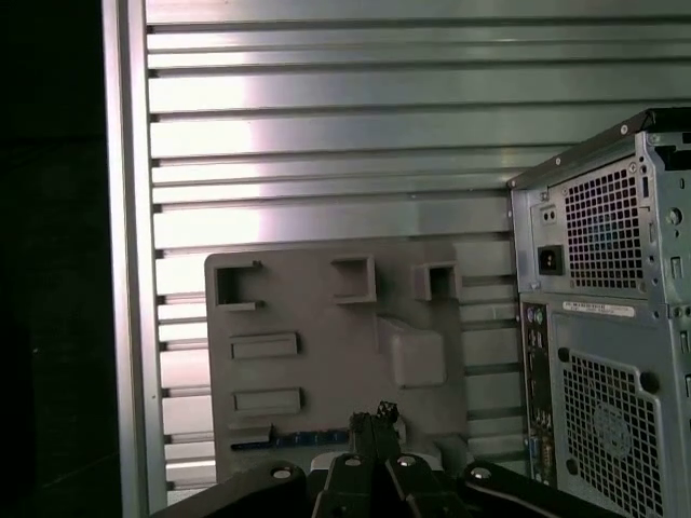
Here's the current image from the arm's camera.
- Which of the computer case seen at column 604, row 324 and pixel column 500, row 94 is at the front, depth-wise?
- The computer case seen at column 604, row 324
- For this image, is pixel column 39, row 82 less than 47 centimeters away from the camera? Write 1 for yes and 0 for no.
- 0
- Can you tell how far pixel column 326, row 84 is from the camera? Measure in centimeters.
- 38.1 centimeters
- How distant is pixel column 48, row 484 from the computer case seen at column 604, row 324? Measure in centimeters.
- 141.7 centimeters
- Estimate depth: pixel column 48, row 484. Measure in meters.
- 1.140 meters
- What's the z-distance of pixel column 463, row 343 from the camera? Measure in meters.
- 0.381 meters
